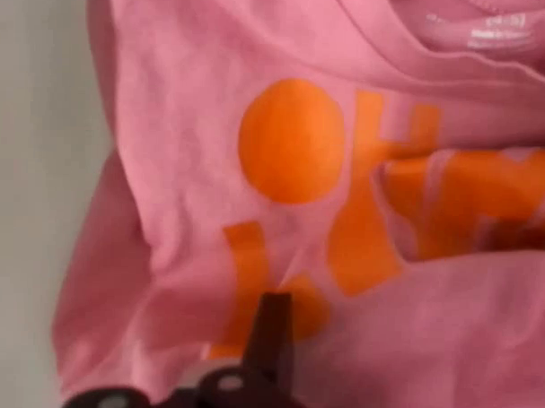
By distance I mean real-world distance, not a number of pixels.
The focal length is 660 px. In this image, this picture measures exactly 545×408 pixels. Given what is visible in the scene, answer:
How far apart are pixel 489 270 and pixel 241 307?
0.221 feet

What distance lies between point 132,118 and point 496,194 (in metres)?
0.10

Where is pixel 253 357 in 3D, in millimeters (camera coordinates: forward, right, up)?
(127, -3, -30)

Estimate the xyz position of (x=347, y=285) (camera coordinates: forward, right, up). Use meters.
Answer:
(0.163, 0.019, -0.020)

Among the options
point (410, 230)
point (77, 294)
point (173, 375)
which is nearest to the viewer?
point (173, 375)

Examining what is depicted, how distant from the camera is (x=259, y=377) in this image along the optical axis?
0.383ft

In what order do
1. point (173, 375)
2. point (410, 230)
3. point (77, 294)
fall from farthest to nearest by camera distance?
point (77, 294)
point (410, 230)
point (173, 375)

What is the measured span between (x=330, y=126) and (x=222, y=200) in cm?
3.7

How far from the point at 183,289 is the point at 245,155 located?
41mm

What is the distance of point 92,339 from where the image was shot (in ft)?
0.60

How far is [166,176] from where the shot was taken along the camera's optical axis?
0.19 meters

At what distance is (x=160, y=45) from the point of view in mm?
172

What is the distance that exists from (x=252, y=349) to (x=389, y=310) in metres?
0.04

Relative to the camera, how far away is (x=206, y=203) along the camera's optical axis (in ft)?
0.62

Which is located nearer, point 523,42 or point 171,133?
point 523,42

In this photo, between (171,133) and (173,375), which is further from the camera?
(171,133)

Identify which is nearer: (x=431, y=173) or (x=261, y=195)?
(x=431, y=173)

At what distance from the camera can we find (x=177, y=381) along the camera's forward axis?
0.15m

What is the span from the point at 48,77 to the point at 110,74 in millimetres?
15

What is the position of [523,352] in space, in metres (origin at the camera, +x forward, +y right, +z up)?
(0.134, 0.053, -0.032)

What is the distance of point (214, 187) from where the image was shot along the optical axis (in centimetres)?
18.8

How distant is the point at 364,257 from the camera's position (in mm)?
166

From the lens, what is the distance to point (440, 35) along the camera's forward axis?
0.16 metres
